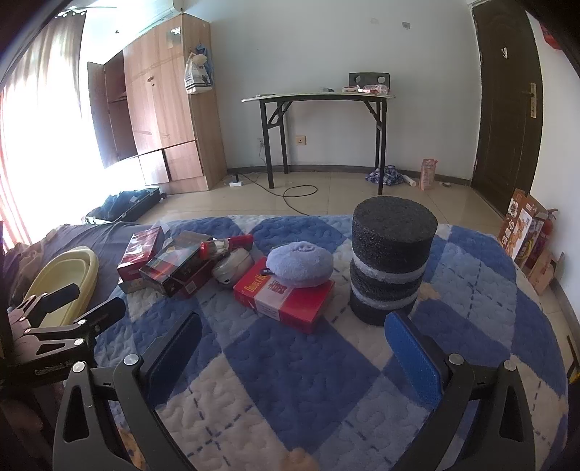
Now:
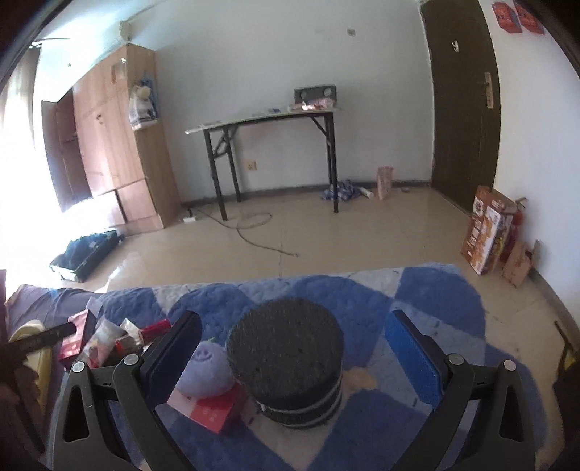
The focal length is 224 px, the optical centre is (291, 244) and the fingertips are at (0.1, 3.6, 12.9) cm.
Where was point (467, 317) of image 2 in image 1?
[502, 265]
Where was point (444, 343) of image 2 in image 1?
[486, 278]
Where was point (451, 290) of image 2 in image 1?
[490, 245]
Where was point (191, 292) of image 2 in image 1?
[272, 218]
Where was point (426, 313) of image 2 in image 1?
[472, 255]
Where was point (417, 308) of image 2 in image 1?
[465, 250]
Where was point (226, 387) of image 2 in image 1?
[327, 274]
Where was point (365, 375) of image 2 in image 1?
[430, 288]
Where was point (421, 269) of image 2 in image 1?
[466, 229]
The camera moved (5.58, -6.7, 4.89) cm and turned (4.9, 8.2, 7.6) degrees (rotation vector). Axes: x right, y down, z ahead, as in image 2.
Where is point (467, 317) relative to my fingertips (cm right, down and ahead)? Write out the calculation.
Same point in image 1: (502, 265)
Lens distortion: too large to triangulate
Depth by eye ≈ 18.0 cm
Right of the camera ≈ 19.5 cm
Down from the camera ≈ 8.1 cm
Offset = (right, down, depth) − fingertips = (19.5, 8.1, 18.0) − (0.1, 3.6, 12.9) = (19.4, 4.5, 5.1) cm
Between the fingers? no
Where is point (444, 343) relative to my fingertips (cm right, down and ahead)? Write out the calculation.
Same point in image 1: (486, 278)
Lens distortion: too large to triangulate
Depth by eye ≈ 16.7 cm
Right of the camera ≈ 15.1 cm
Down from the camera ≈ 9.8 cm
Offset = (right, down, depth) − fingertips = (15.1, 9.8, 16.7) − (0.1, 3.6, 12.9) = (15.0, 6.2, 3.8) cm
Between the fingers? no
